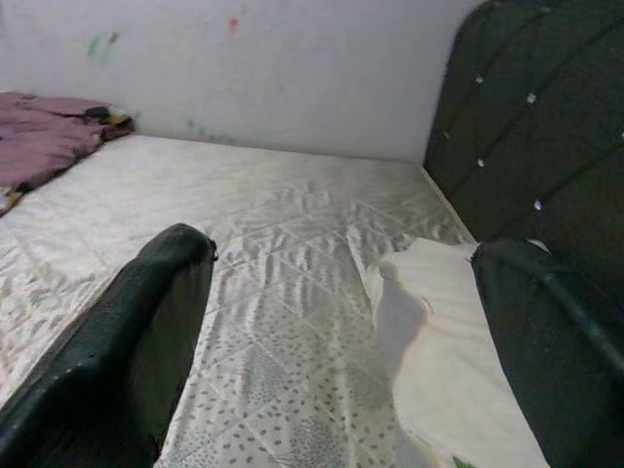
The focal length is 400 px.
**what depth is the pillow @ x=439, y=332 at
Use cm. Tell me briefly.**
48.7cm or so.

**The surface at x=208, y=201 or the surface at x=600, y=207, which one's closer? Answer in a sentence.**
The closer one is the surface at x=600, y=207.

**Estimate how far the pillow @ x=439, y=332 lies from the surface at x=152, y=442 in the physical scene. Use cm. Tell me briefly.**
~46.3cm

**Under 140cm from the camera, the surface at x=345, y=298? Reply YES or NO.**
YES

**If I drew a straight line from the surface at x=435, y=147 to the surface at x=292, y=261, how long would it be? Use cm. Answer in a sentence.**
I'd say 73.1cm.

